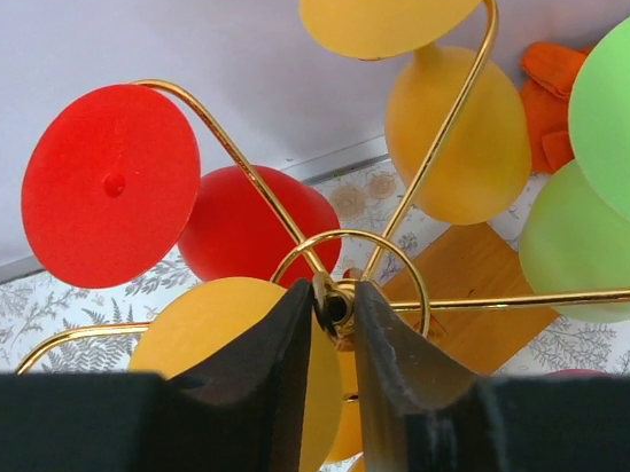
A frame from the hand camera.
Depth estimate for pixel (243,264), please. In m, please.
about 0.247 m

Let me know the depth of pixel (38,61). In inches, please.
about 13.2 in

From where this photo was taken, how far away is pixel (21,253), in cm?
about 63.9 cm

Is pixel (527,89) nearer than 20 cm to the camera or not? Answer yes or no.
no

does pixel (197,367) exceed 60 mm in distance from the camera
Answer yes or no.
yes

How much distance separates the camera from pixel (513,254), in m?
about 0.437 m

